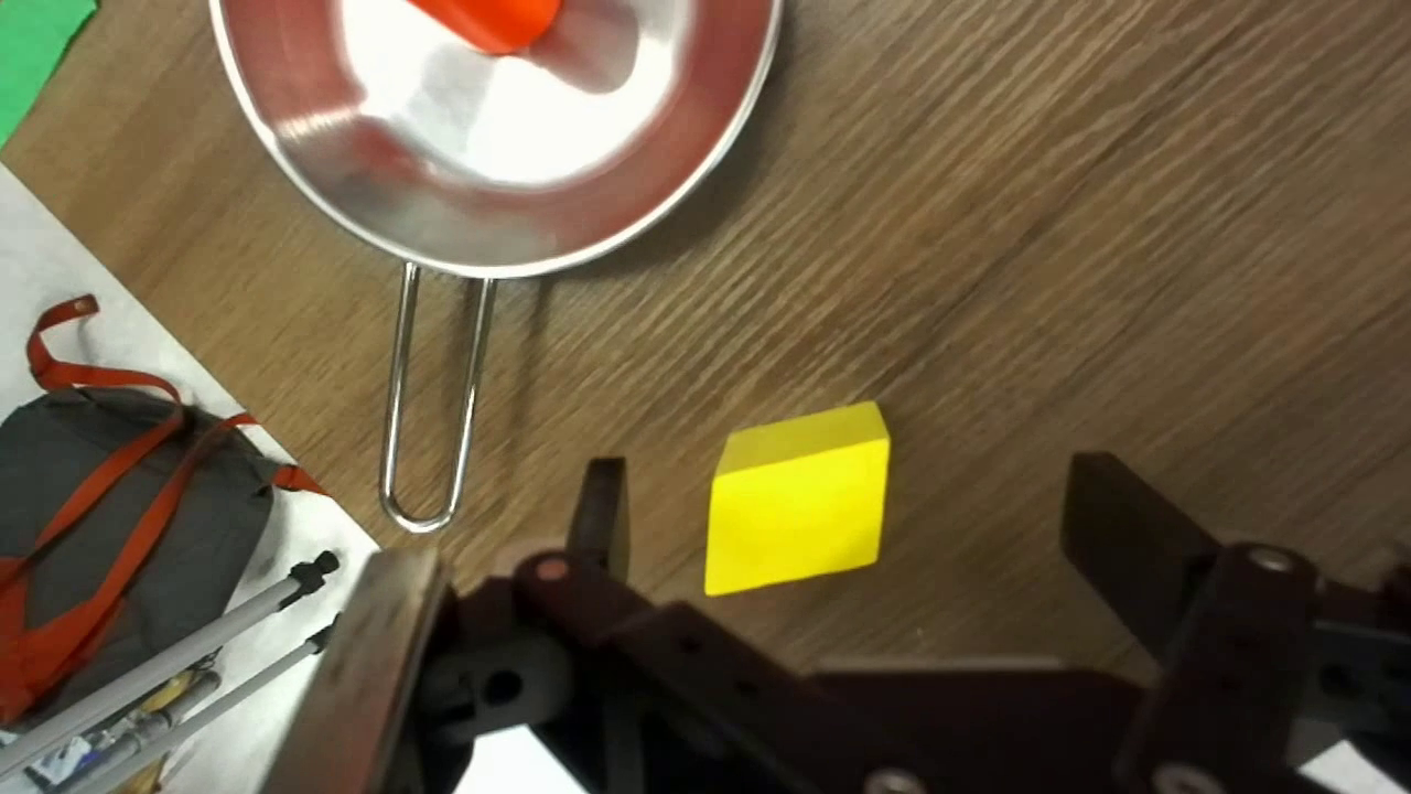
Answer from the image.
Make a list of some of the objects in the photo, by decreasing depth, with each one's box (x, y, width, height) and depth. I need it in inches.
1. gray drawstring bag: [0, 297, 319, 429]; 37.2 in
2. metal pan: [211, 0, 572, 533]; 8.5 in
3. yellow block: [704, 401, 186, 195]; 7.2 in

